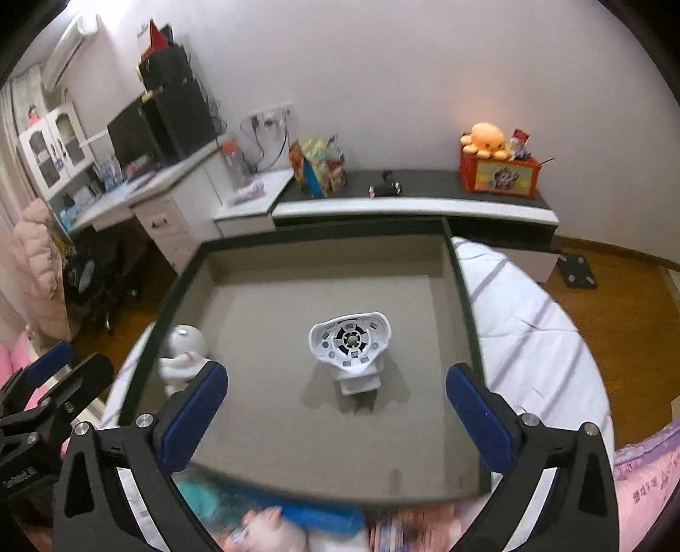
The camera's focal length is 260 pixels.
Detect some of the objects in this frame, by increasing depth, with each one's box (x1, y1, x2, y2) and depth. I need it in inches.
1. white plastic part: [309, 312, 391, 395], 7.2 in
2. white figurine: [159, 325, 210, 397], 8.0 in
3. orange plush toy: [460, 122, 509, 161], 28.6 in
4. red box: [459, 148, 541, 198], 30.7 in
5. snack bag: [508, 129, 530, 160], 31.2 in
6. black computer case: [145, 79, 218, 160], 31.8 in

